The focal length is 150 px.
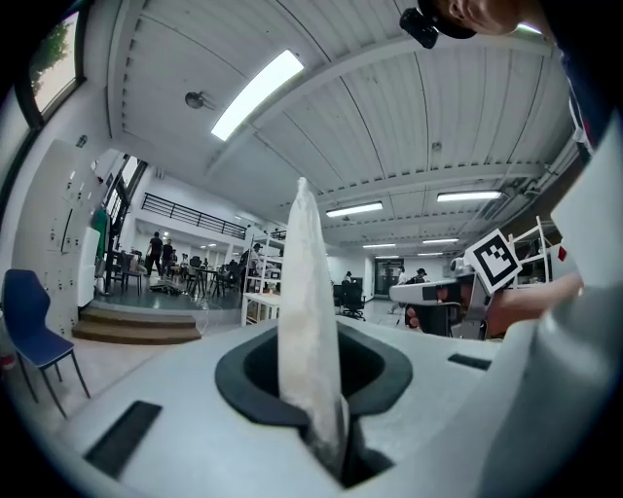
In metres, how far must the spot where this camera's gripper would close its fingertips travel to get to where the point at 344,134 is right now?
2.062

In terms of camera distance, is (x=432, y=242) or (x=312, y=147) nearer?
(x=312, y=147)

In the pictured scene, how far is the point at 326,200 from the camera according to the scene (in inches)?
112.50

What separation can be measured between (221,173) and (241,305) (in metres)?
2.812

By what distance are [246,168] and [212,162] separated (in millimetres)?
575

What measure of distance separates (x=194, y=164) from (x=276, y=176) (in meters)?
1.514

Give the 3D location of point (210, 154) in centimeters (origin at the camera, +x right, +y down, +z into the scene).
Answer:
(-154.3, -144.2, 181.6)

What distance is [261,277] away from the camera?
8.656 feet

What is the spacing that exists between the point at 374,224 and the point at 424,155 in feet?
8.489

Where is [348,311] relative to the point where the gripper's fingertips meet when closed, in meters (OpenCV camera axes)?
(1.119, 1.882, 3.948)

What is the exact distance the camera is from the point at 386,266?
5.047 m

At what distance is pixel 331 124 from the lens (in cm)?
140.5

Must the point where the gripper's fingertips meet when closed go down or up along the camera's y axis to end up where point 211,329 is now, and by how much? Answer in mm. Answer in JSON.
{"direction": "down", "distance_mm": 1373}

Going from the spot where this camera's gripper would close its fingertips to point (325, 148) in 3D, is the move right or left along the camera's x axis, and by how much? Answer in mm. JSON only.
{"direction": "right", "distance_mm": 208}

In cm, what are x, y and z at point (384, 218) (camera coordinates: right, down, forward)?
(204.6, -77.4, 377.0)

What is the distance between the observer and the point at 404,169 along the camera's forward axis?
1941 mm

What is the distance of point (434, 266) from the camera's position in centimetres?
452.4

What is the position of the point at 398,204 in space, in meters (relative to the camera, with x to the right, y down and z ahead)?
(2.018, -0.948, 2.985)

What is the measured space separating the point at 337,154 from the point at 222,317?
3.430m

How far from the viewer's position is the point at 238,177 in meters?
2.476

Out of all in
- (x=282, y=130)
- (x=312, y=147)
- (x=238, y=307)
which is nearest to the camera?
(x=282, y=130)

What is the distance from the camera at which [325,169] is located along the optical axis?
222.0 cm

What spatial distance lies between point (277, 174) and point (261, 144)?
689 mm

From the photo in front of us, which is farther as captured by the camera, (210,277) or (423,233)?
(423,233)

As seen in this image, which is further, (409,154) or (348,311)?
(348,311)

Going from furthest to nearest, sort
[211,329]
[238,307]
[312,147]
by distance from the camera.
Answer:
[238,307], [211,329], [312,147]

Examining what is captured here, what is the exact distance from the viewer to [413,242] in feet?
14.775
